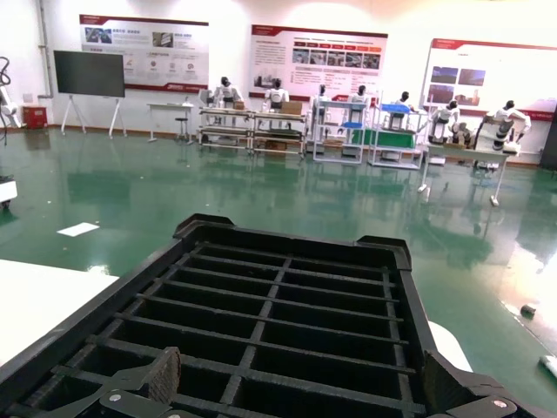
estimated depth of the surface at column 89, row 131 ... 684.3 cm
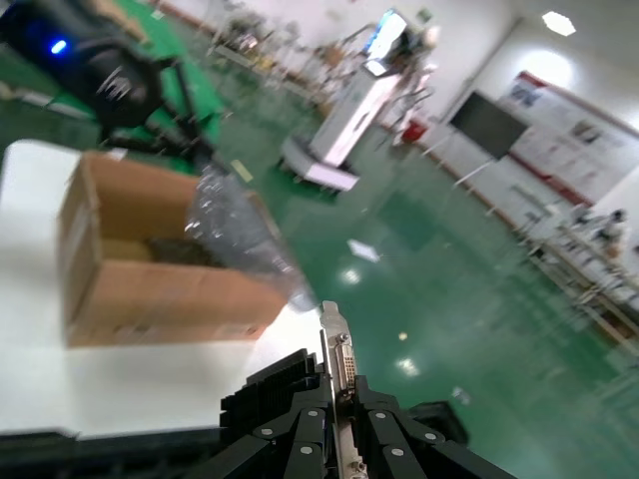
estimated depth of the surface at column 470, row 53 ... 721.1 cm
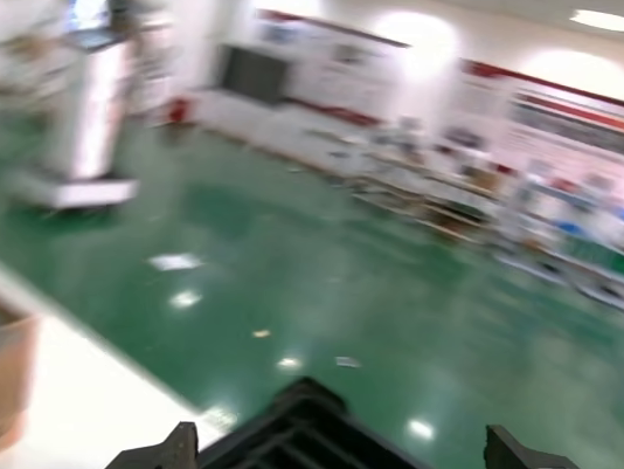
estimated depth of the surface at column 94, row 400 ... 61.0 cm
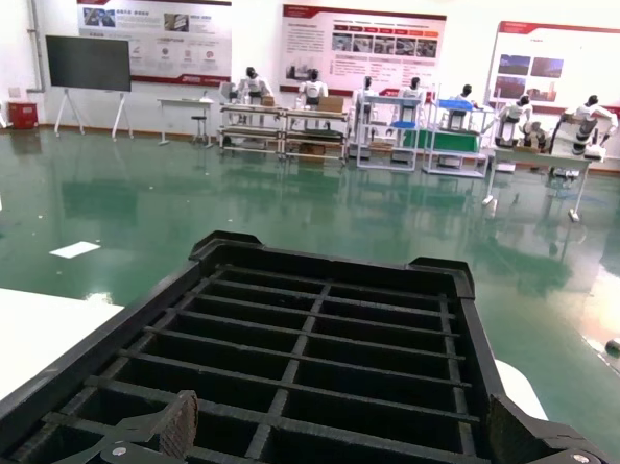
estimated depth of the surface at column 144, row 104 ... 664.3 cm
